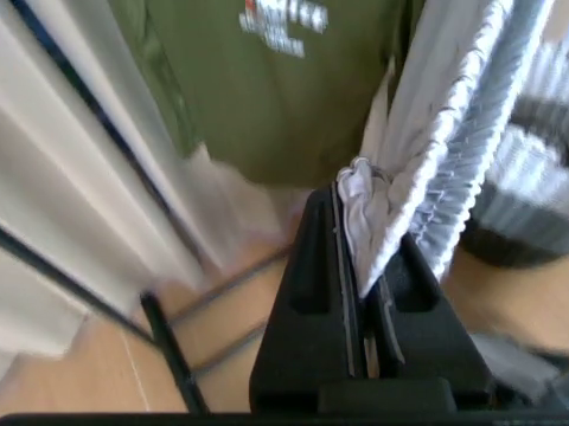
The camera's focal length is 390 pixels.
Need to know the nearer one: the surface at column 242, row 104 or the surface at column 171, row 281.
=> surface at column 242, row 104
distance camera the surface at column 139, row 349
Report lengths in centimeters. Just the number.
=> 104.4
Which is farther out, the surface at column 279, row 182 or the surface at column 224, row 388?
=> surface at column 224, row 388
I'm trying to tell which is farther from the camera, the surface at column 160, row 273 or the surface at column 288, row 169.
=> surface at column 160, row 273
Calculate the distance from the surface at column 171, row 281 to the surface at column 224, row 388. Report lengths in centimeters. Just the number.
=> 34.0
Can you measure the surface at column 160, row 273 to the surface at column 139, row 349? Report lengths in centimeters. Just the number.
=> 20.2
